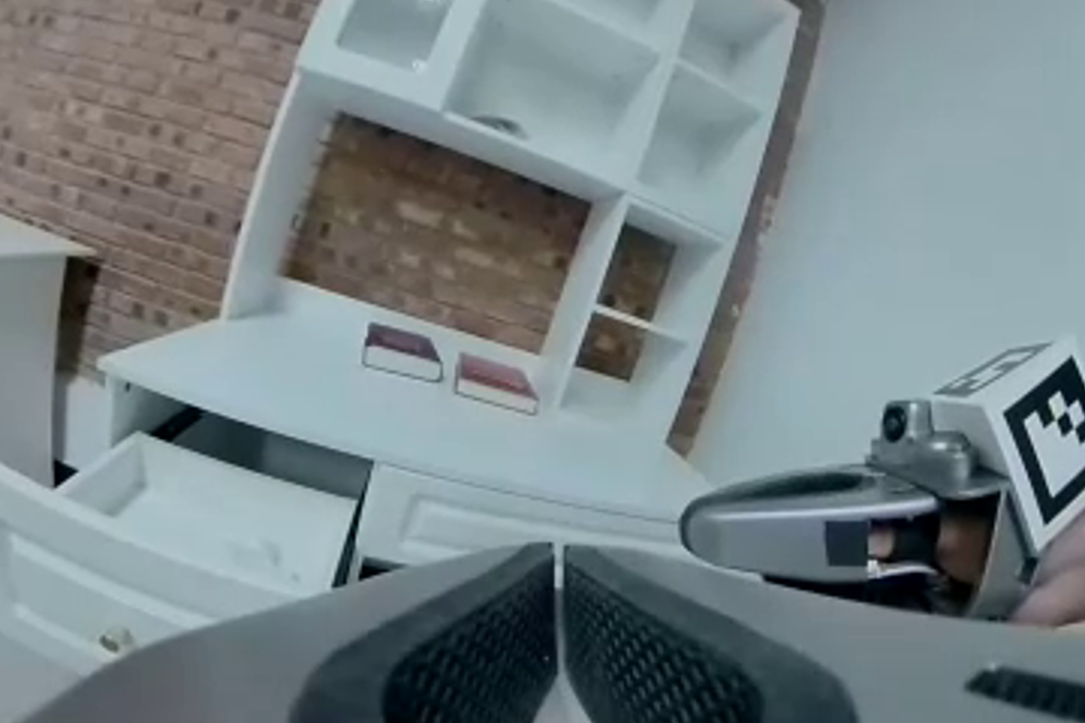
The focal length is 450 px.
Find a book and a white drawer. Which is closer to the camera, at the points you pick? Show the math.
Book: at (390, 350), depth ≈ 87.4 cm
White drawer: at (411, 519), depth ≈ 57.5 cm
Depths: 57.5 < 87.4
Closer: white drawer
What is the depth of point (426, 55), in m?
0.799
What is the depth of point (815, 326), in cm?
114.5
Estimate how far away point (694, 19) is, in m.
1.120
